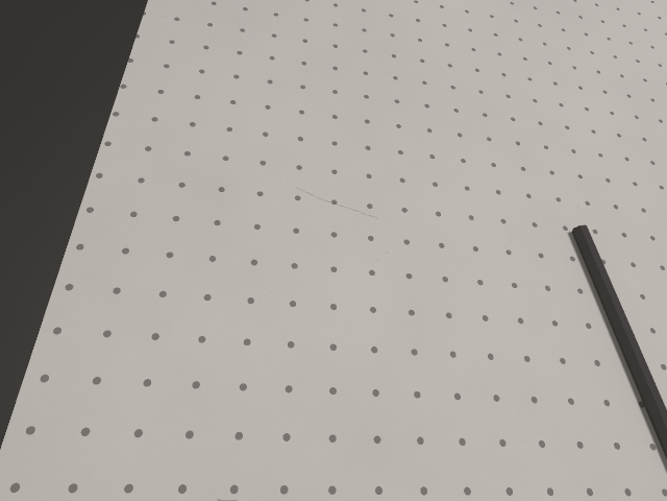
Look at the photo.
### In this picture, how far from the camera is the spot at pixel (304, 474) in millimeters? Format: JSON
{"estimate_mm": 118}

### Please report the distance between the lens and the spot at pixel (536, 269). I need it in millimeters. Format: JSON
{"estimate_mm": 158}

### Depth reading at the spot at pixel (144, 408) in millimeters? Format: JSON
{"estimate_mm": 117}

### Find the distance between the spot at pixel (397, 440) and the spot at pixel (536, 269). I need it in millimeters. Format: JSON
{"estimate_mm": 74}

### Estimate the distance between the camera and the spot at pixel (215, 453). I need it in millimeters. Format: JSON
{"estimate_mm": 116}

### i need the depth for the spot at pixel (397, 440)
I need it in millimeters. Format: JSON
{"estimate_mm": 126}

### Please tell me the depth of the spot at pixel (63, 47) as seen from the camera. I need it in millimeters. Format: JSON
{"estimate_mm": 159}

